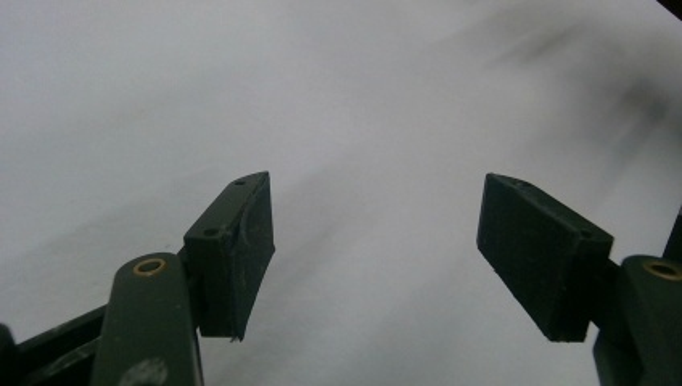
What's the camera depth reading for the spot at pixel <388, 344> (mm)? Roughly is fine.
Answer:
147
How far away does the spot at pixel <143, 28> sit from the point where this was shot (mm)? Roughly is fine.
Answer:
179
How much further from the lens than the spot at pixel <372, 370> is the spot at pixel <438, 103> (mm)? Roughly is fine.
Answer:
82
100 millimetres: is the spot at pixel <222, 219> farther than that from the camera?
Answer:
No
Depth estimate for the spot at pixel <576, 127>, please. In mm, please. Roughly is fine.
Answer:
257
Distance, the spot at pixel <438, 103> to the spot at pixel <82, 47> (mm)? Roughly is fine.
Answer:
195
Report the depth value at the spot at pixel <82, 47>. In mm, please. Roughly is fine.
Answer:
164
